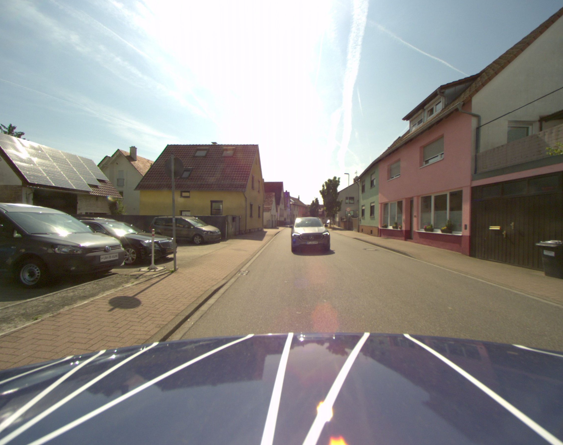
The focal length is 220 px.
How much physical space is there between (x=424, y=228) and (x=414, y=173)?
3.14 m

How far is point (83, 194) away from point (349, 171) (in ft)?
96.6

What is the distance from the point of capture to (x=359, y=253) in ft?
32.7

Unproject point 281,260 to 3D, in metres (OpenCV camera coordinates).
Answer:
(0.01, 1.54, 9.07)

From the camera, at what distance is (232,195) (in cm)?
1900

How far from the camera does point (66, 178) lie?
20369 mm

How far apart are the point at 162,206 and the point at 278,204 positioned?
89.6 ft

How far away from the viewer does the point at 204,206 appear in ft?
63.0

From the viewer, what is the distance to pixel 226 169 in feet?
69.0

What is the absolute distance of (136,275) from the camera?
6.82 metres

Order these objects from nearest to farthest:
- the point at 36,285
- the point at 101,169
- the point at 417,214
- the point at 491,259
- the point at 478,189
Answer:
the point at 36,285
the point at 491,259
the point at 478,189
the point at 417,214
the point at 101,169

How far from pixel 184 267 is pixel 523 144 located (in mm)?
11497

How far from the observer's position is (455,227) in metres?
9.53

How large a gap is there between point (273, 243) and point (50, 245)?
11.2 meters

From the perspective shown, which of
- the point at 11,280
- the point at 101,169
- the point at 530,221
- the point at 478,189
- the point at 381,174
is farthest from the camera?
the point at 101,169

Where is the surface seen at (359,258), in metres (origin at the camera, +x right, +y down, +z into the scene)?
(3.13, 1.43, 8.89)

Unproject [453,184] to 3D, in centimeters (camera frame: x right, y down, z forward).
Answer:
(751, -165, 946)

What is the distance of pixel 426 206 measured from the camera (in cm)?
1213

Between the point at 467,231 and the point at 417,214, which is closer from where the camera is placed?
the point at 467,231

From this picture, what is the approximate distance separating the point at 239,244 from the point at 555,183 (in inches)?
519

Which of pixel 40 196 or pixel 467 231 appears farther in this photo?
pixel 40 196

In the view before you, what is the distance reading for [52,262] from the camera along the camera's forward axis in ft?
14.4

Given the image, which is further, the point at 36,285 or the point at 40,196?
the point at 40,196
